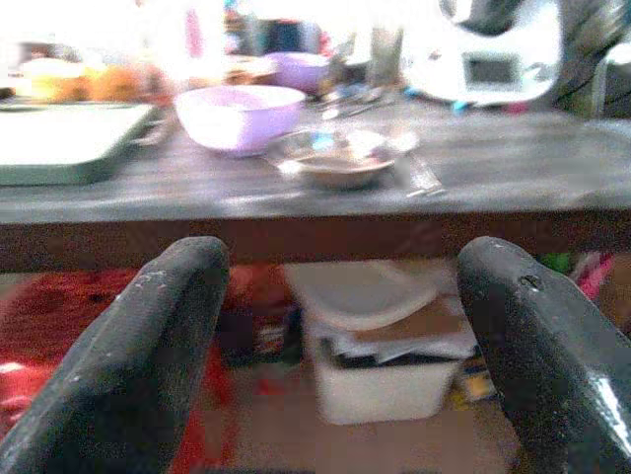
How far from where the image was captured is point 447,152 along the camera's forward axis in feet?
1.684

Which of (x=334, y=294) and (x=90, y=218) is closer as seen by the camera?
(x=90, y=218)

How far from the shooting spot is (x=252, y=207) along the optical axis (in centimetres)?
38.0

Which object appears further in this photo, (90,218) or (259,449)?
(259,449)

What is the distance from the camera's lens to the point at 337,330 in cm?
85.6

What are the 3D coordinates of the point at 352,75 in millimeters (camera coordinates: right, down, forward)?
(70, -353, 883)

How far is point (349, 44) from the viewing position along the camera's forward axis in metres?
0.910

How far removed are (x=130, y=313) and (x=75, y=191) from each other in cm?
38.9

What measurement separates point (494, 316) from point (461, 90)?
2.473 feet

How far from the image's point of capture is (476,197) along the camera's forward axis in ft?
1.311

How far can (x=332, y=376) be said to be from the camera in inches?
33.22

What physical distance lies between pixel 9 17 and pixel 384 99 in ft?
2.567

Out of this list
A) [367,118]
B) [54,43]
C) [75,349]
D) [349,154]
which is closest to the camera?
[75,349]

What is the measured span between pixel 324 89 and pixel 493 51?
33.1 cm

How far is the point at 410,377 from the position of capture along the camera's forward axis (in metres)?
0.872

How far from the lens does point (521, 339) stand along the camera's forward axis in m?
0.071

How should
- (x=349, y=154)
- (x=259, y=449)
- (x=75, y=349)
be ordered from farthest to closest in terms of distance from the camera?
(x=259, y=449), (x=349, y=154), (x=75, y=349)

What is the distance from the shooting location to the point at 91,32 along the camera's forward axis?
792 mm

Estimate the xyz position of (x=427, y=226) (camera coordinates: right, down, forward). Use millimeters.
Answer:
(110, -8, 412)

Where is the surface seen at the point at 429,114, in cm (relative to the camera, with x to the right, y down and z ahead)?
(19.5, -21.6, 71.5)

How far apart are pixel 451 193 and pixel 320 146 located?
0.531 feet

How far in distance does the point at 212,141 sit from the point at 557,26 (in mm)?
742

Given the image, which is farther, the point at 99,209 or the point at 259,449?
the point at 259,449
